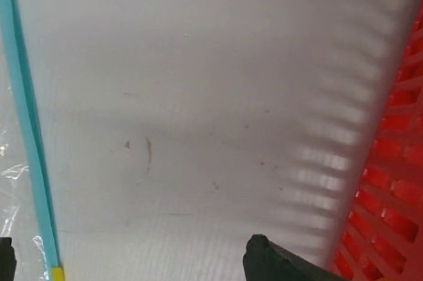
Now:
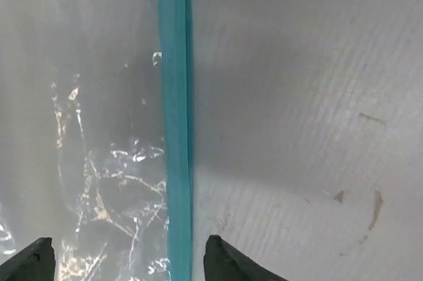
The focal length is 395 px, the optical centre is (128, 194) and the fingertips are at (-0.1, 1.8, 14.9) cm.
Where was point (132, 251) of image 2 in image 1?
[11, 204]
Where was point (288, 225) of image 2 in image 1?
[103, 169]
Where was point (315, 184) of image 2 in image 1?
[112, 140]
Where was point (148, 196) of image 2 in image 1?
[16, 162]
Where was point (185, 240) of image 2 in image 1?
[42, 189]
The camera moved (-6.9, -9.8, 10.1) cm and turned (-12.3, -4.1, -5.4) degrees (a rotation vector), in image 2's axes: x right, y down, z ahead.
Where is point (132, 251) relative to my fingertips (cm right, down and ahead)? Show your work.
In image 1: (11, 204)
Lens distortion: small
Corrected for the turn = (11, 204) rotated by (12.3, 4.1, 5.4) degrees = (43, 109)
Disparity in y = 109 - 251 = -142 px
Pixels from centre = 109 - 194 = -85 px
Depth = (focal length × move down - pixels from centre × move ahead) / disparity = (395 × (-9.8) - (-85) × 10.1) / (-142) = (-3871 - (-858.5)) / (-142) = -3012.5 / (-142) = 21.2 cm
Right of the camera = (x - centre x) × depth / focal length = (132 - 128) × 21.2 / 395 = 0.2 cm
Down from the camera = (y - centre y) × depth / focal length = (251 - 194) × 21.2 / 395 = 3.1 cm
Offset = (right, down, depth) - fingertips = (0.2, 3.1, 21.2) - (-0.1, 1.8, 14.9) = (0.3, 1.3, 6.3) cm
Would closing now pinch that exact spot? no
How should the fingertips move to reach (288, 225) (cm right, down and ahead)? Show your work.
In image 1: (103, 169)
Lens distortion: small
Corrected for the turn = (103, 169) rotated by (12.3, 4.1, 5.4) degrees = (138, 81)
Disparity in x = 138 - 288 = -150 px
Pixels from centre = 138 - 128 = 10 px
Depth = (focal length × move right - pixels from centre × move ahead) / disparity = (395 × (-6.9) - 10 × 10.1) / (-150) = (-2725.5 - 101) / (-150) = -2826.5 / (-150) = 18.8 cm
Right of the camera = (x - centre x) × depth / focal length = (288 - 128) × 18.8 / 395 = 7.6 cm
Down from the camera = (y - centre y) × depth / focal length = (225 - 194) × 18.8 / 395 = 1.5 cm
Offset = (right, down, depth) - fingertips = (7.6, 1.5, 18.8) - (-0.1, 1.8, 14.9) = (7.7, -0.3, 3.9) cm
Would closing now pinch that exact spot? no
